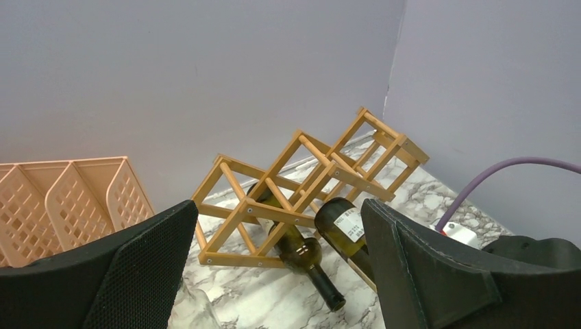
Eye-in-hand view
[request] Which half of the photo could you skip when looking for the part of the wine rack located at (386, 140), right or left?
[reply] left
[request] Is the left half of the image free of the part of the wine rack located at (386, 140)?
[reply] yes
